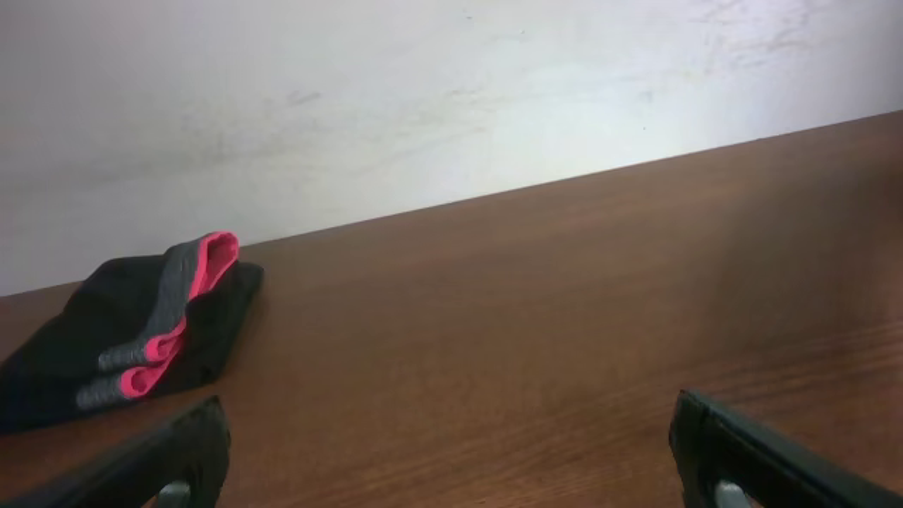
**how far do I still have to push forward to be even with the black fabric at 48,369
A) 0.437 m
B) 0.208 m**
B) 0.208 m

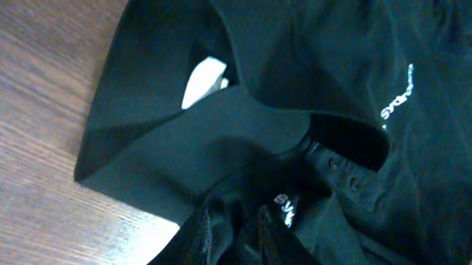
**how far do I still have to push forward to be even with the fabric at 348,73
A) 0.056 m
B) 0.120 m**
B) 0.120 m

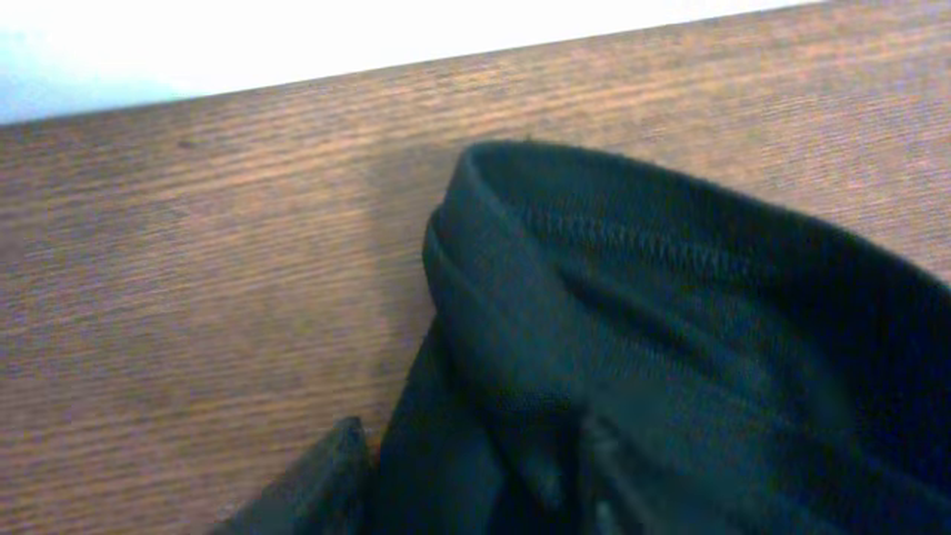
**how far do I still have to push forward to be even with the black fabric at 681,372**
0.009 m.

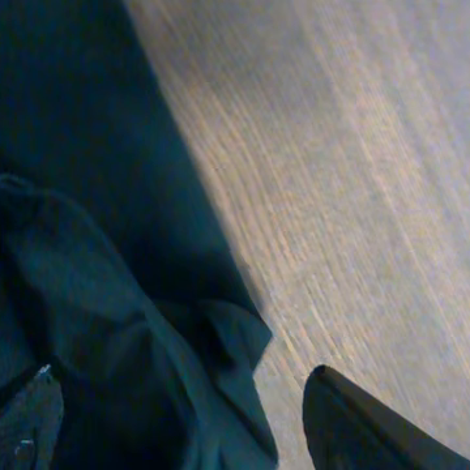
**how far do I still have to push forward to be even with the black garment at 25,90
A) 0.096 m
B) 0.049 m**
A) 0.096 m

